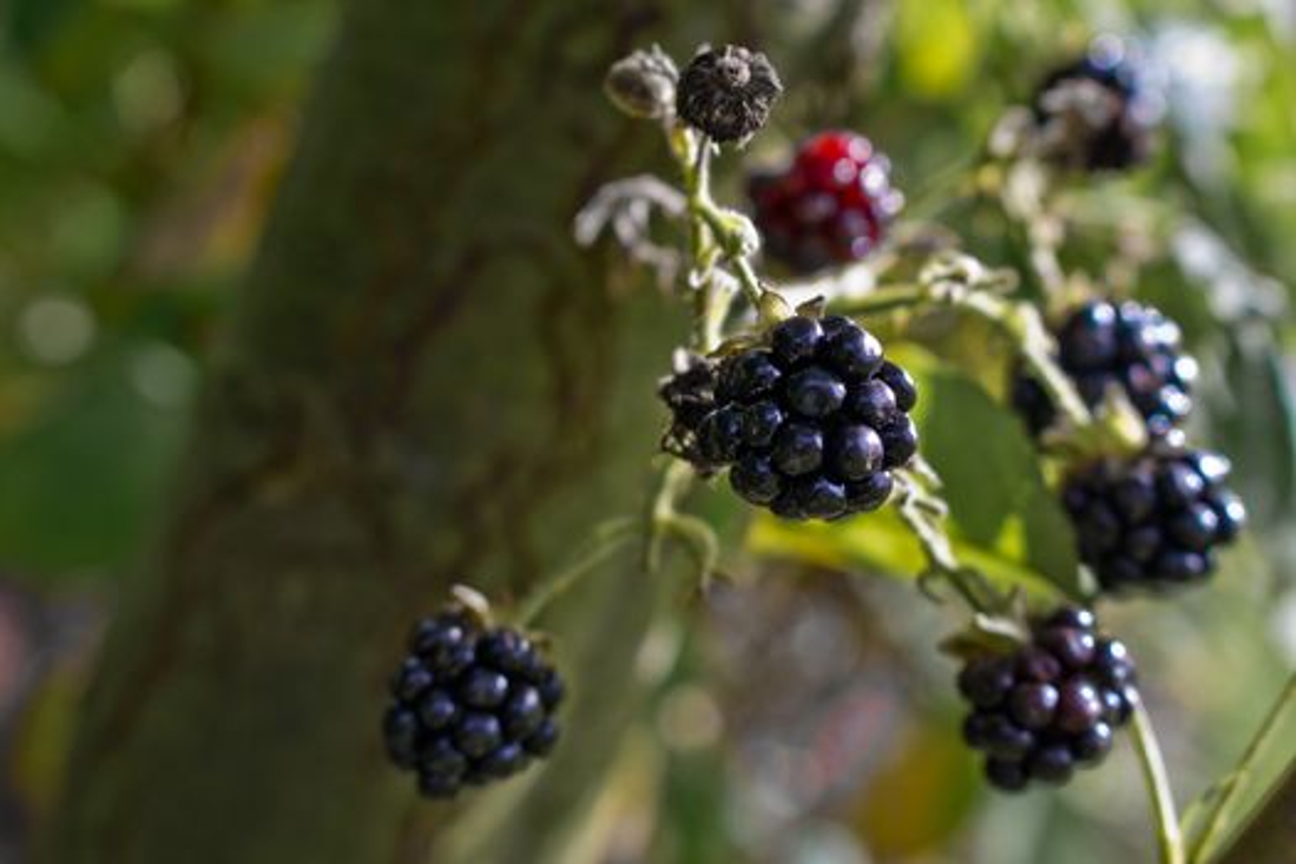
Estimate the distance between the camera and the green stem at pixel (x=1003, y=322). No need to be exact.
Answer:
31 centimeters
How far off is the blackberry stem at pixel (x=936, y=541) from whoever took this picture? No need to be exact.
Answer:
29 centimeters
